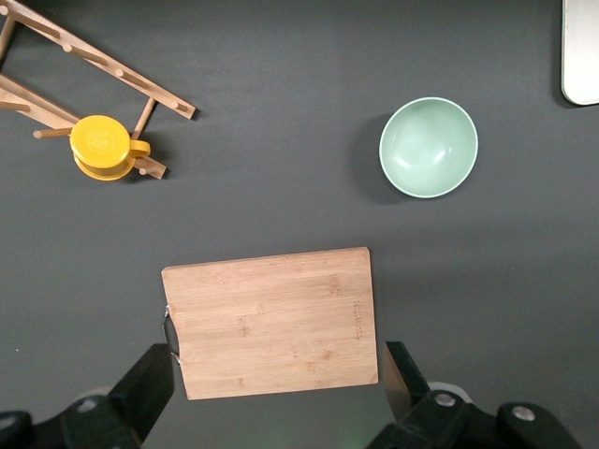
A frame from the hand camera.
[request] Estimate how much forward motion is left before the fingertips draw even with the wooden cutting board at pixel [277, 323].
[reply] Looks like 41.7 cm.
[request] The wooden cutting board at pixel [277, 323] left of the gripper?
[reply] yep
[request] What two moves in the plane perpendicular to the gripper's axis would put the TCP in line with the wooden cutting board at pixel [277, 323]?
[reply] Go 3.1 cm to the left and 12.9 cm down.
